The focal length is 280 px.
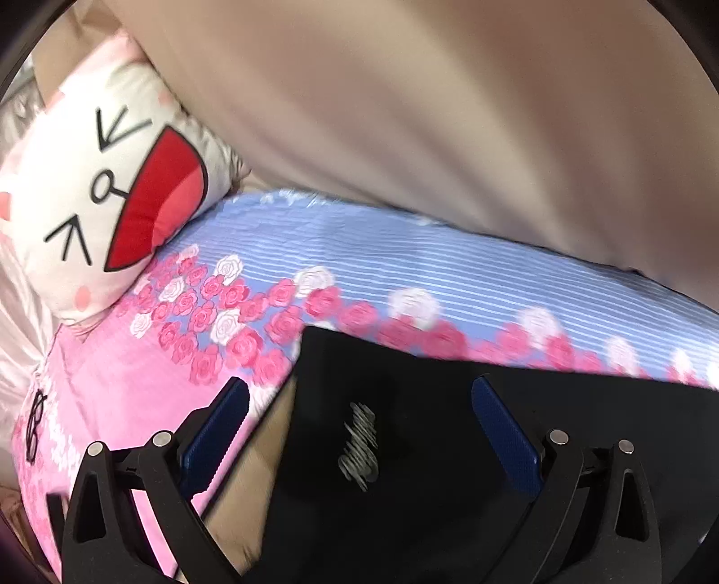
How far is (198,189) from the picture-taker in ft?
0.914

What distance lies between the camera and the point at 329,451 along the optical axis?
0.146m

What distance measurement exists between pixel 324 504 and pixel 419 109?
250 millimetres

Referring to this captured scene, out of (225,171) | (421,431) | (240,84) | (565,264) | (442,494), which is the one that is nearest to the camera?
(442,494)

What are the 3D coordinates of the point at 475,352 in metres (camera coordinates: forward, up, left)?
(0.180, -0.036, -0.080)

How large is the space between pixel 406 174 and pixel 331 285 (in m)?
0.113

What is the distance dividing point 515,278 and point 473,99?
148 mm

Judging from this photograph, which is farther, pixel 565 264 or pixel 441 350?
pixel 565 264

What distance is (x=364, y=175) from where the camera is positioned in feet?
0.764

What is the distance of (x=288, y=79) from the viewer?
154 mm

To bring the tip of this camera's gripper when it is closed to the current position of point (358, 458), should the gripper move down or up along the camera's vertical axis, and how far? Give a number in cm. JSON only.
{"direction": "down", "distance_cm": 5.6}

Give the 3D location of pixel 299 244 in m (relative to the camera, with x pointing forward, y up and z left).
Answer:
(0.268, 0.056, 0.061)

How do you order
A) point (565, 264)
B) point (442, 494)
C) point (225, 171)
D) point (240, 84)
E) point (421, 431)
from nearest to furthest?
point (442, 494) → point (421, 431) → point (240, 84) → point (565, 264) → point (225, 171)

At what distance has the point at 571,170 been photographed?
13.0cm

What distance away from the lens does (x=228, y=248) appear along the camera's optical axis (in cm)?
28.4

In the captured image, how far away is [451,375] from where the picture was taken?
0.536 feet

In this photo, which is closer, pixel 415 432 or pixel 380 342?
pixel 415 432

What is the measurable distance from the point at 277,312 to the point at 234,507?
0.156m

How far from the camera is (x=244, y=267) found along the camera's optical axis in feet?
0.858

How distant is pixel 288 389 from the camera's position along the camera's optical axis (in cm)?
18.0

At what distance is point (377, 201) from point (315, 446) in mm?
227

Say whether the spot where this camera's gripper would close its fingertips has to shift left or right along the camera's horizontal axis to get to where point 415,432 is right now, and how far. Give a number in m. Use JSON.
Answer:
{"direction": "right", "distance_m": 0.032}

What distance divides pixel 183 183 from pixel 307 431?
30.0 cm

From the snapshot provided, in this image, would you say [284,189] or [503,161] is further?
[284,189]

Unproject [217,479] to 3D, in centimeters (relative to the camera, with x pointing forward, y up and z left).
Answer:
(14.0, -12.1, 9.7)

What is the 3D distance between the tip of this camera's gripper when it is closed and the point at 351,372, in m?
0.042

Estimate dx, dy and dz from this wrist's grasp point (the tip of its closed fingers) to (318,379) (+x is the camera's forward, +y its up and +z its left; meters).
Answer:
(0.040, -0.015, 0.027)
